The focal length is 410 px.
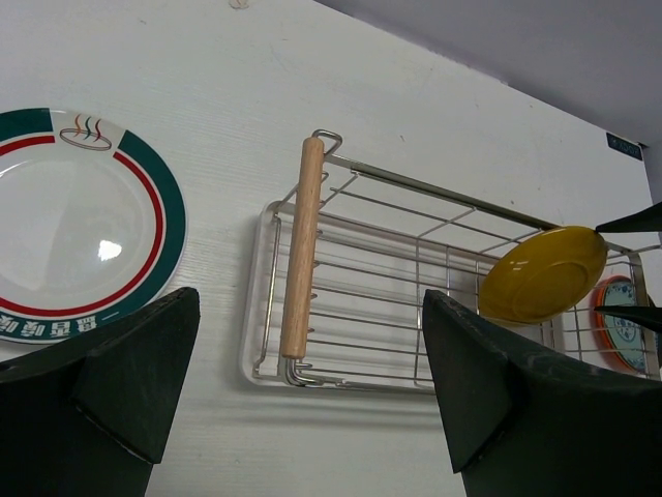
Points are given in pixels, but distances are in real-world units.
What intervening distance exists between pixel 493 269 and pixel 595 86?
49.2 centimetres

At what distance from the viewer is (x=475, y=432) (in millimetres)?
96

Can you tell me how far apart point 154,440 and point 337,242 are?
357mm

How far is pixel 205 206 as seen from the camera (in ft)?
1.357

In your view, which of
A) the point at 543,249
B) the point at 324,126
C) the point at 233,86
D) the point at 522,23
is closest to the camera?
the point at 543,249

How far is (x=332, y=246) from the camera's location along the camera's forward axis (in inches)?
17.86

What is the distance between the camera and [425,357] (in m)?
0.469

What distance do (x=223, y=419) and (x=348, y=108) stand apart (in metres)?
0.391

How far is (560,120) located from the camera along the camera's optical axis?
718mm

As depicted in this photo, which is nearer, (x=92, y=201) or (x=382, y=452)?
(x=92, y=201)

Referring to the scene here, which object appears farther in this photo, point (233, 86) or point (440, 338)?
point (233, 86)

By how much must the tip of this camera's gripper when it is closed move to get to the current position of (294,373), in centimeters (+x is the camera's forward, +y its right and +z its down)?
(10.7, -1.3, 6.0)

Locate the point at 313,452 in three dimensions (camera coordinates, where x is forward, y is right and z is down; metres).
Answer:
(0.398, -0.009, 0.197)

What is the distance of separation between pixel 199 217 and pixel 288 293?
0.206 metres

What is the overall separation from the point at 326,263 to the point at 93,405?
36.2cm

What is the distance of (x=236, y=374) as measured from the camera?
386 mm

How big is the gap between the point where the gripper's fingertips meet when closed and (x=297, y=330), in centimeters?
8.9

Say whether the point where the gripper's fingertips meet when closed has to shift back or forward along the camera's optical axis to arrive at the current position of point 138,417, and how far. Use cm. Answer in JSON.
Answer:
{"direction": "back", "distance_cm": 4.7}

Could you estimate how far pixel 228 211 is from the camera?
16.62 inches

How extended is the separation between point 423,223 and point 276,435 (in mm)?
309

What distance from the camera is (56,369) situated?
7.4 centimetres

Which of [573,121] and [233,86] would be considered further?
[573,121]

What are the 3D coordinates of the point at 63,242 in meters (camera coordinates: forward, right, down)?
(0.342, -0.221, -0.008)

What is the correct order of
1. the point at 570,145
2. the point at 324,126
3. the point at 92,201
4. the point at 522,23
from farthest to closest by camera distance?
the point at 570,145 → the point at 522,23 → the point at 324,126 → the point at 92,201

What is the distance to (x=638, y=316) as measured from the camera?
362mm

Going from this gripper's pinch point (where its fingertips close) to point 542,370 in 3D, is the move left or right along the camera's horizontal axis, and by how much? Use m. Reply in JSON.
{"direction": "right", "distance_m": 0.045}

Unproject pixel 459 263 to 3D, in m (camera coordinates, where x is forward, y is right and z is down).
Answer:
(0.526, 0.177, 0.014)
